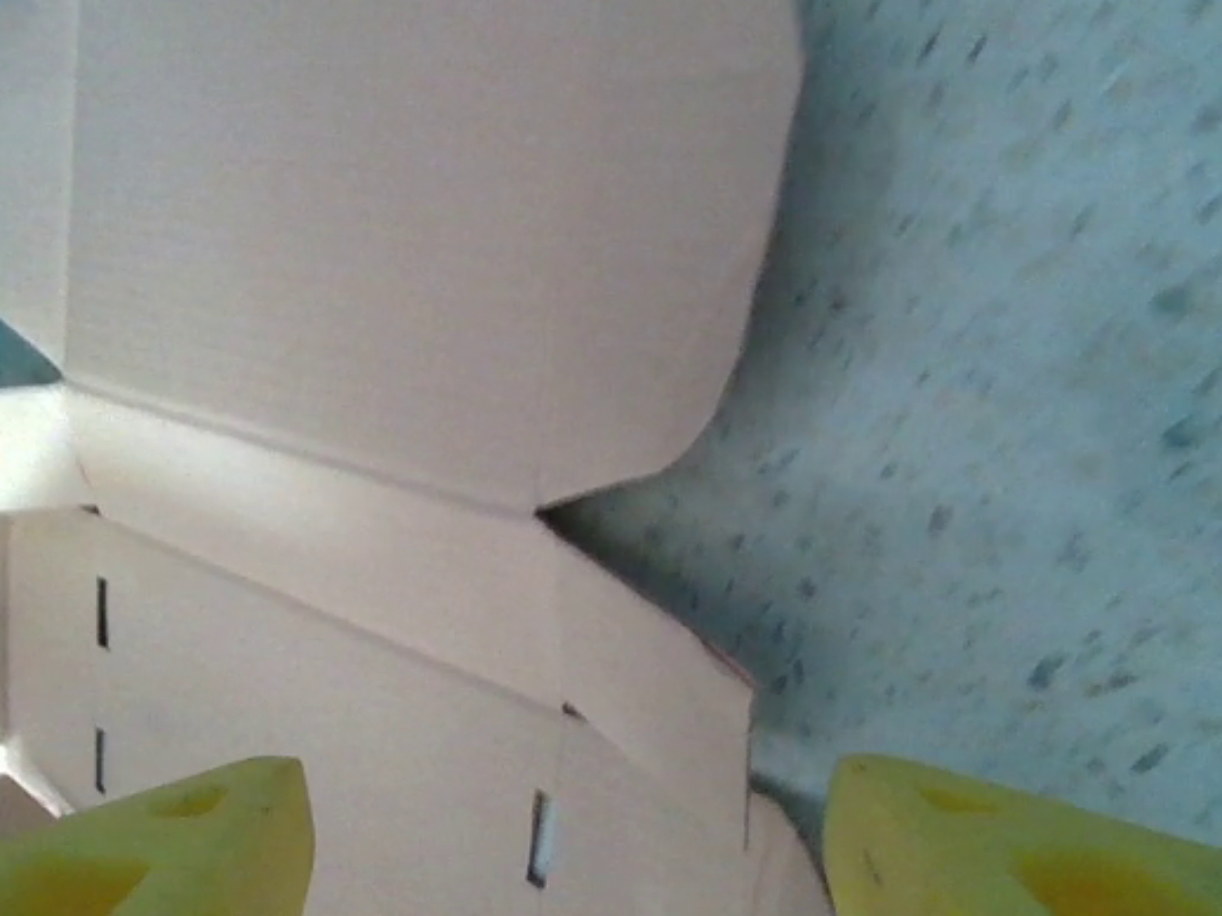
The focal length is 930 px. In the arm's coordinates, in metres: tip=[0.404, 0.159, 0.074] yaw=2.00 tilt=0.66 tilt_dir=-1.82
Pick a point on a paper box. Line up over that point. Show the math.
Paper box: at (368, 191)
Spot straight below the gripper: (722, 686)
Error right in the picture ~ -0.070 m
Error up in the picture ~ 0.078 m
Picture right, in the arm's axes = (cos(yaw), sin(yaw)) = (cos(2.00), sin(2.00)) = (-0.416, 0.909)
Picture up, in the arm's axes = (-sin(yaw), cos(yaw)) = (-0.909, -0.416)
Move = error right * picture right + error up * picture up = -0.070 * (-0.416, 0.909) + 0.078 * (-0.909, -0.416) = (-0.042, -0.096) m
New position = tip + move = (0.404, 0.159) + (-0.042, -0.096) = (0.362, 0.063) m
Distance to move = sqrt((-0.042)**2 + (-0.096)**2) = 0.105 m
Already lined up (within 0.02 m)? 0.105 >= 0.02, so no
